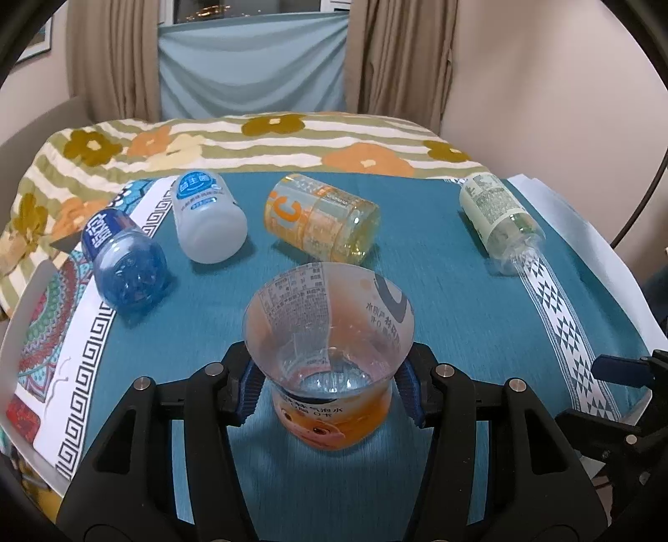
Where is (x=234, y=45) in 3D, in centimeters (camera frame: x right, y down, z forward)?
(-52.8, -115.3, 97.6)

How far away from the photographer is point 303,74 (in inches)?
46.82

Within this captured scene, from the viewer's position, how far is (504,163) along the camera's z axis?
0.854 metres

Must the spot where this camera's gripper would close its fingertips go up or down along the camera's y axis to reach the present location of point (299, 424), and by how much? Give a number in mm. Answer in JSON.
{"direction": "down", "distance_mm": 36}

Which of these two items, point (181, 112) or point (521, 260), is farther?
point (181, 112)

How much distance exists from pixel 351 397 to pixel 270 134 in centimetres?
96.0

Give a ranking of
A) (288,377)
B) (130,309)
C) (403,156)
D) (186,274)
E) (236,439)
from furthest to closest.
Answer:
(403,156), (186,274), (130,309), (236,439), (288,377)

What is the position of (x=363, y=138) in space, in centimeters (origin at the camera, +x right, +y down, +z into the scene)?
(11.8, -44.1, 89.0)

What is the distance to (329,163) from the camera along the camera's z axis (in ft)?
2.440

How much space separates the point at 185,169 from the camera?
2.278 feet

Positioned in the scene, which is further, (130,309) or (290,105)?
(290,105)

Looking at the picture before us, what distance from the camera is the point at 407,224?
265mm

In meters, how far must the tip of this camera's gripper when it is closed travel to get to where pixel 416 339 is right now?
0.078

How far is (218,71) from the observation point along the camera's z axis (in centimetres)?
106.9

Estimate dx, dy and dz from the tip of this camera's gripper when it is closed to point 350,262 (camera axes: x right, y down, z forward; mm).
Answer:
(15, -30, 64)

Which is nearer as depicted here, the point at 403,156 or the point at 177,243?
the point at 177,243

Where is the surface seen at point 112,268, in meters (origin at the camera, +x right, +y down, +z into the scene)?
(-0.155, 0.009, 0.133)

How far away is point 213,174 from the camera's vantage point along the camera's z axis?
21.2 centimetres

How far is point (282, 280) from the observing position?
9.5 centimetres

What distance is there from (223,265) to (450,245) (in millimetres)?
220

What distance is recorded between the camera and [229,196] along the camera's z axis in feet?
0.634

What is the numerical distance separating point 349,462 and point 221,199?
7.87 inches

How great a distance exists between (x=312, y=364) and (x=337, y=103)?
62.42 inches

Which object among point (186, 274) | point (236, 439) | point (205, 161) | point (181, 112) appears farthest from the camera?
point (181, 112)

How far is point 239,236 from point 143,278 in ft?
0.286

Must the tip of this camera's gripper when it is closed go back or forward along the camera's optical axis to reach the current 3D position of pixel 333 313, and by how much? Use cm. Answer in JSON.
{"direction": "back", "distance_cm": 4.3}

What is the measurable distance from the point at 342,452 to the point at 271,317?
0.328ft
